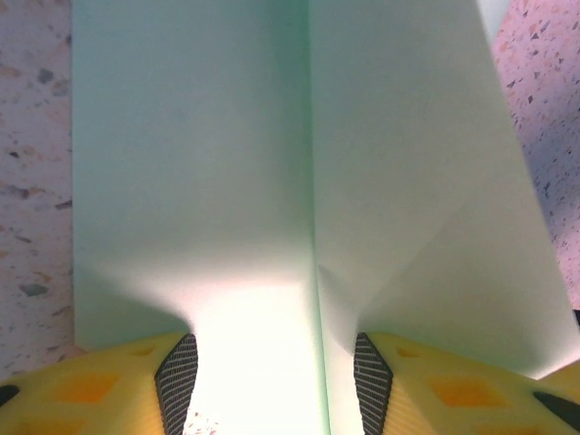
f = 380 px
<question>What movement along the gripper's own three axes takes its tips to the paper seen at (199, 140)?
Options: left 14 mm, then up 52 mm, then forward 1 mm | left 14 mm, then down 52 mm, then forward 1 mm</question>
<answer>left 14 mm, then up 52 mm, then forward 1 mm</answer>
